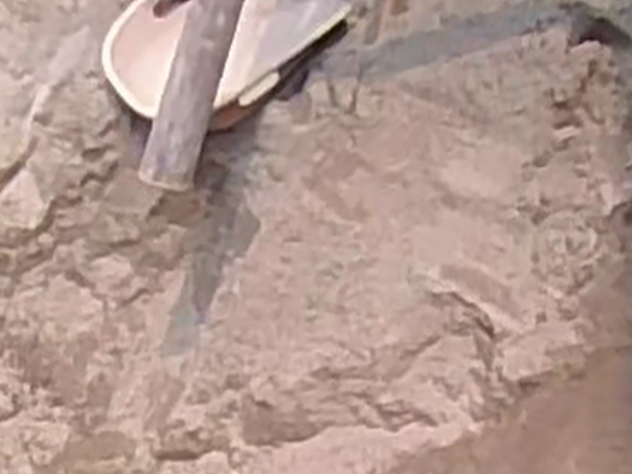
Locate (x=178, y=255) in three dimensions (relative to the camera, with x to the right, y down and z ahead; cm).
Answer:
(-23.4, 3.2, 227.9)

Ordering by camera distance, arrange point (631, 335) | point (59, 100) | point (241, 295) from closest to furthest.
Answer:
point (631, 335), point (241, 295), point (59, 100)

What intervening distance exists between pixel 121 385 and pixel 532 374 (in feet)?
2.414

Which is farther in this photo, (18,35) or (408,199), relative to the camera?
(18,35)

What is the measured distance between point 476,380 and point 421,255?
20.6cm

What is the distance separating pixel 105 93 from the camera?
2288 mm

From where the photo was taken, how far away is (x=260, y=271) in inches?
80.49

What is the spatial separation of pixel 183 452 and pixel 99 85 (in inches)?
26.01

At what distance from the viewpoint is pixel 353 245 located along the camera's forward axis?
6.572ft

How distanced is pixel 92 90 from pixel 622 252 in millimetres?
972

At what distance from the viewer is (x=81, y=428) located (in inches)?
89.23

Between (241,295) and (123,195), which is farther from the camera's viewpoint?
(123,195)

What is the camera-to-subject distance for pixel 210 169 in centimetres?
208.3

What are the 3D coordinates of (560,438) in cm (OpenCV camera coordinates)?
(34.6, 28.6, 184.3)

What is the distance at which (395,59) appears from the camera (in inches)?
80.67

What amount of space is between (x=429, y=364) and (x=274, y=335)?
250 millimetres

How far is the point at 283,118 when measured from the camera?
2.075 m

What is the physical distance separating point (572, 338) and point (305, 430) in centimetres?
43.0

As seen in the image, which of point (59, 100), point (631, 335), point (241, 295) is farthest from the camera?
point (59, 100)

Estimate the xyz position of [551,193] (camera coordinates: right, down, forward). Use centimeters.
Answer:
(34.8, -6.4, 192.0)

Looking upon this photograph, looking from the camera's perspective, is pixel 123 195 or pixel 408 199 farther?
pixel 123 195

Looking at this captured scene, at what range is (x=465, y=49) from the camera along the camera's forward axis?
6.585ft

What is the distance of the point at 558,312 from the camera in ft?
6.200
